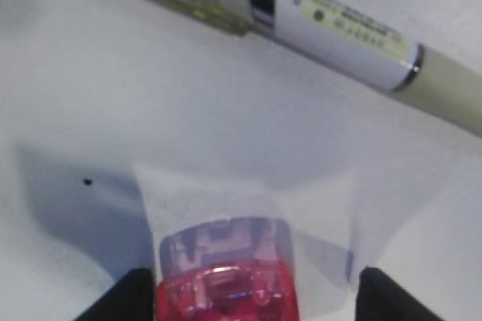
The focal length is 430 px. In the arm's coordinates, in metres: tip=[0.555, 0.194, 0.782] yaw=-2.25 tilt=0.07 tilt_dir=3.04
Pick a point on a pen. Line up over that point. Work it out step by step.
Pen: at (353, 36)
Going straight down, the gripper lands at: (255, 300)
Error right in the image ~ 0.020 m
Error up in the image ~ 0.070 m
Image right, in the arm's axes = (cos(yaw), sin(yaw)) = (cos(-2.25), sin(-2.25)) = (-0.628, -0.778)
Image up, in the arm's axes = (-sin(yaw), cos(yaw)) = (0.778, -0.628)
Move = error right * image right + error up * image up = 0.020 * (-0.628, -0.778) + 0.070 * (0.778, -0.628) = (0.042, -0.060) m
Goal = tip + move = (0.555, 0.194) + (0.042, -0.060) = (0.597, 0.134) m
Distance to move = sqrt(0.042**2 + (-0.060)**2) = 0.073 m
Already lined up (within 0.02 m)? 0.073 >= 0.02, so no
